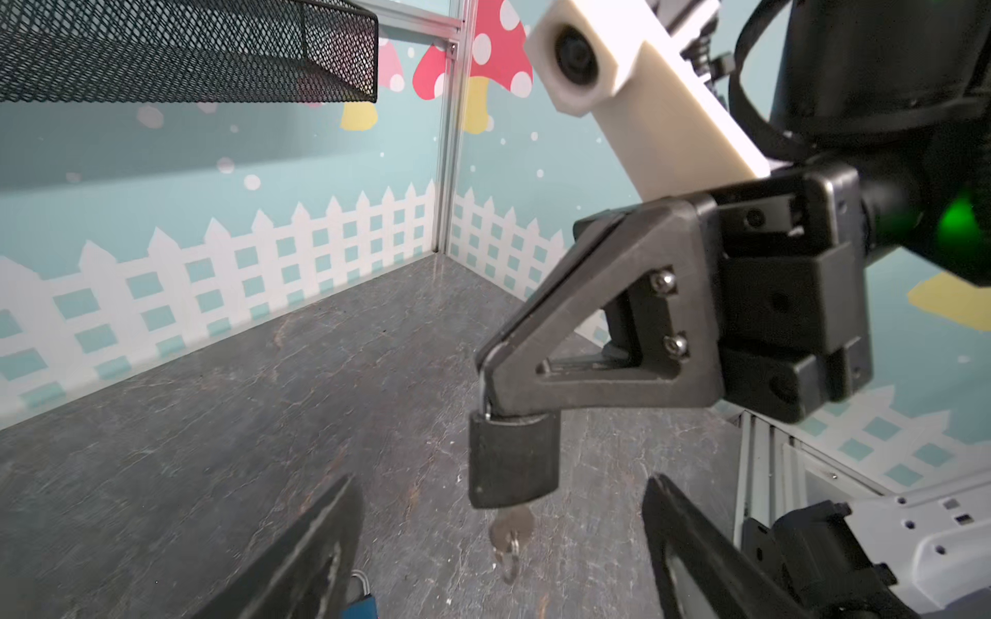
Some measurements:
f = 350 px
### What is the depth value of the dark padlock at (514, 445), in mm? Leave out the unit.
109

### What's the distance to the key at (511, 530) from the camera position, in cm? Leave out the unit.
11.4

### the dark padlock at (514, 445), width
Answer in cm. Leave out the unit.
3.0

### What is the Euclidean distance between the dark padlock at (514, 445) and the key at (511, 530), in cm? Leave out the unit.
2.8

